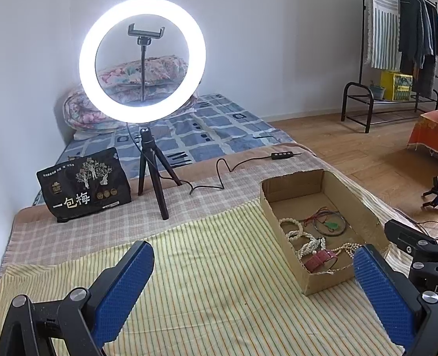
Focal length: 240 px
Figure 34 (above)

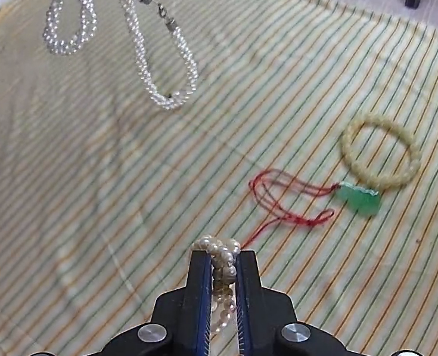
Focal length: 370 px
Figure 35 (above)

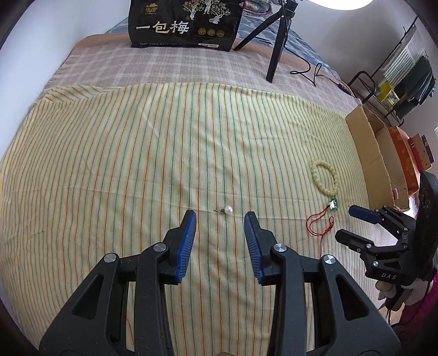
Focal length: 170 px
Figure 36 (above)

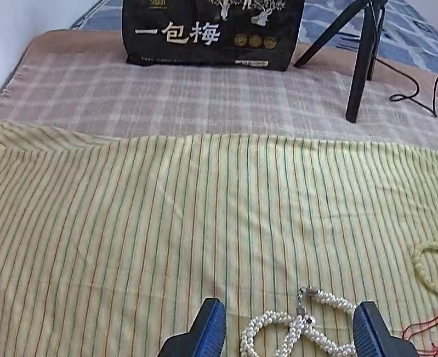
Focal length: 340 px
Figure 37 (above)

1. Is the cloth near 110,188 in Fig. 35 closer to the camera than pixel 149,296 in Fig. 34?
yes
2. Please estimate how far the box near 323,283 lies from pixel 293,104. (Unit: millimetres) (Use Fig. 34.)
1908
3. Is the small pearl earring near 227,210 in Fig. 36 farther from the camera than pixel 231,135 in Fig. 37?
no
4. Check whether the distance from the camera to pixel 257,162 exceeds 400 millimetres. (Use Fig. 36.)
no
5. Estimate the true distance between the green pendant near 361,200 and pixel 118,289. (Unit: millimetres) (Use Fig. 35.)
163
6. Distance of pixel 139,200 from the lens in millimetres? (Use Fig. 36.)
148
